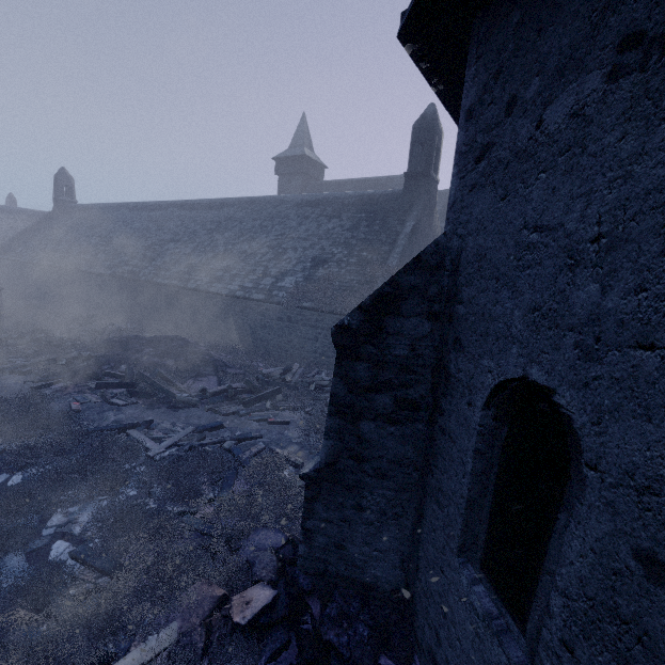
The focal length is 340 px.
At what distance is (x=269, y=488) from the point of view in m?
6.75

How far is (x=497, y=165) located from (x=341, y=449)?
3.29 m

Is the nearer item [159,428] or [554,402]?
[554,402]

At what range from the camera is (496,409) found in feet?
9.49

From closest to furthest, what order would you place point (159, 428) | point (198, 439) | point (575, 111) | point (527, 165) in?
1. point (575, 111)
2. point (527, 165)
3. point (198, 439)
4. point (159, 428)

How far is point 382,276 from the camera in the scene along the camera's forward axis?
1418cm

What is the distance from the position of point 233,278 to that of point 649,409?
18.3 metres

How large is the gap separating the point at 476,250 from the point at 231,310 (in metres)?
16.0

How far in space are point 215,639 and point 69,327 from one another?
809 inches

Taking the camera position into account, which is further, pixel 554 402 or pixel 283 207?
pixel 283 207

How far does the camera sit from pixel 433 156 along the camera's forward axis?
17.3 m

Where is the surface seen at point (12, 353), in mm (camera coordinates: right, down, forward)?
(-12742, 840, 13489)

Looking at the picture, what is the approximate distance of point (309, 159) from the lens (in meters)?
35.1

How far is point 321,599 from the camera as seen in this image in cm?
431

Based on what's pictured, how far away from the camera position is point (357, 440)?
3976mm

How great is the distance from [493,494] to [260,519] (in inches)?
175

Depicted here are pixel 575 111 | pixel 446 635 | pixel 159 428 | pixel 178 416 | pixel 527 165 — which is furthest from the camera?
pixel 178 416

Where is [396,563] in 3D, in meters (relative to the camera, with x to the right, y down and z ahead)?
(0.77, 2.76, 4.13)

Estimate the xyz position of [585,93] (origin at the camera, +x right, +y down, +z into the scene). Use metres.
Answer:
(1.52, -1.44, 2.06)

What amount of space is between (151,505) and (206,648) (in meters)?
2.97

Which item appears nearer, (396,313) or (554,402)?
(554,402)

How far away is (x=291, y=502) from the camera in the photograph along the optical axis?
6525 mm

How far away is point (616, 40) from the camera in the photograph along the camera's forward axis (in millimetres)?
1873
